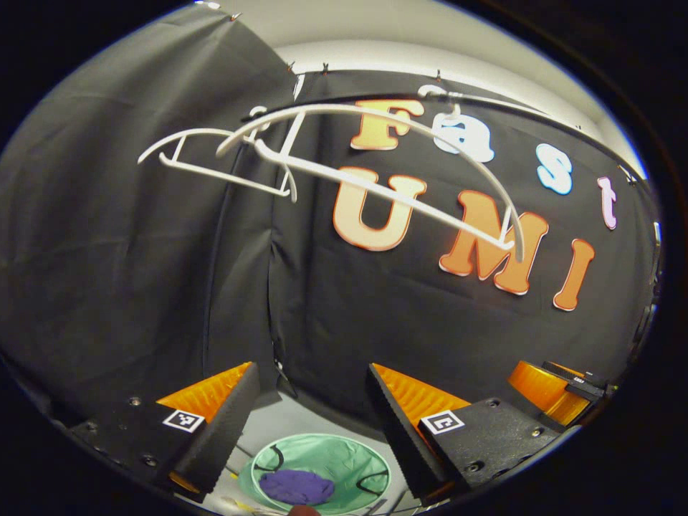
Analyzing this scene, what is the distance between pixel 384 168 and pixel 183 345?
0.963 m

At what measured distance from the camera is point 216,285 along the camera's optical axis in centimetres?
70.3

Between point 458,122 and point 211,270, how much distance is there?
905 mm

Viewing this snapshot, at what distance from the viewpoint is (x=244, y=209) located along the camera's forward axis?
762mm

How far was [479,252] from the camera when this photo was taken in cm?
62.1

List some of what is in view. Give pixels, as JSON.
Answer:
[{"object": "green hamper", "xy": [353, 459]}, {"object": "purple clothes", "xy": [297, 486]}]

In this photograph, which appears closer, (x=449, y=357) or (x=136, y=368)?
(x=136, y=368)

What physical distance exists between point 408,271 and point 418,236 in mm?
132

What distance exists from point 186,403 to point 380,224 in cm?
74.0

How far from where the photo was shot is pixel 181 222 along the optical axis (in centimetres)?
50.7

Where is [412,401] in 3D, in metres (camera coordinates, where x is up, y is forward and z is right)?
(-0.085, 0.096, 0.039)

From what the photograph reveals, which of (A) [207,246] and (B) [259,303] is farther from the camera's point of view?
(B) [259,303]

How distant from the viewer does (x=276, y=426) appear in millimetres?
818

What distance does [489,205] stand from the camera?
23.24 inches

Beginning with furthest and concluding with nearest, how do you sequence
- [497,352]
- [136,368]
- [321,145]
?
1. [321,145]
2. [497,352]
3. [136,368]

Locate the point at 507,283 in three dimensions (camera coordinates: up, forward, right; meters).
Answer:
(-0.087, 0.590, 0.526)

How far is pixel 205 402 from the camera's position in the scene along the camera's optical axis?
0.258ft

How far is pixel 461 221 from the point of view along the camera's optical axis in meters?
0.640
